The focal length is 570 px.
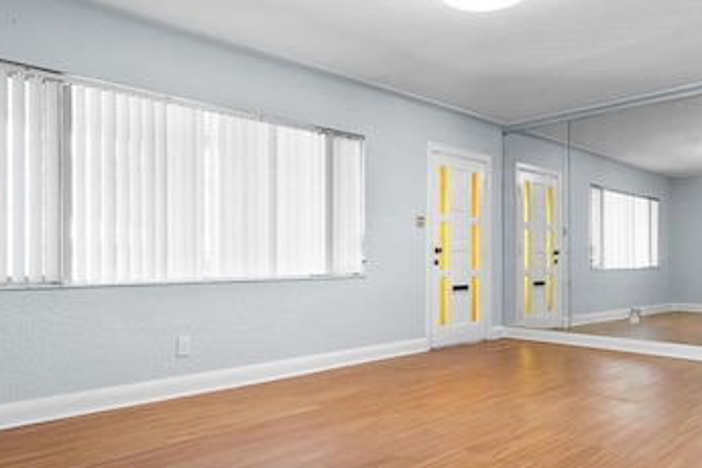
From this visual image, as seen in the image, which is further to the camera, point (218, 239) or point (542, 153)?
point (542, 153)

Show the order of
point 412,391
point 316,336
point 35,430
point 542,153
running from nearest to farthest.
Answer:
point 35,430 < point 412,391 < point 316,336 < point 542,153

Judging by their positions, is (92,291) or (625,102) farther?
(625,102)

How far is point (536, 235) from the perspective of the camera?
275 inches

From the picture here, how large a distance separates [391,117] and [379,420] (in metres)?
3.24

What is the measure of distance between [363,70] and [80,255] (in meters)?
2.66

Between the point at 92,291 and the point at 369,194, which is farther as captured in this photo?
the point at 369,194

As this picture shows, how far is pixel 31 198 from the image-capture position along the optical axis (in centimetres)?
367

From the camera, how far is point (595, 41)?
416 centimetres

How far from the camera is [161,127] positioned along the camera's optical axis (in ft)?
13.8

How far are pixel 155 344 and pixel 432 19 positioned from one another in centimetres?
291

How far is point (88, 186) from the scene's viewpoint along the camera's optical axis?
12.7 ft

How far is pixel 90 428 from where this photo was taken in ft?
11.3

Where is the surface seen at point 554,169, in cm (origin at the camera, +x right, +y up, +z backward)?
(267, 83, -717)

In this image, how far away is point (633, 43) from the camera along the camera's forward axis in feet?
13.6

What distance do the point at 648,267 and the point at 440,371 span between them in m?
4.85

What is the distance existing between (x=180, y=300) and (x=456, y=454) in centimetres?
234

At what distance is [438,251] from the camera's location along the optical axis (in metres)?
6.06

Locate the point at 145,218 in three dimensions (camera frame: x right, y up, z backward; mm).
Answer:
(-1350, 91, -4088)

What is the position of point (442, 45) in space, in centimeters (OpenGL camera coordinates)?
(73, 144, -440)

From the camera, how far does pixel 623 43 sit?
4.16m

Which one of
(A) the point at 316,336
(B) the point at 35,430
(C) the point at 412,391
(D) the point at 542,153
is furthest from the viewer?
(D) the point at 542,153

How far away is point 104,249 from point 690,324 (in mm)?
6695
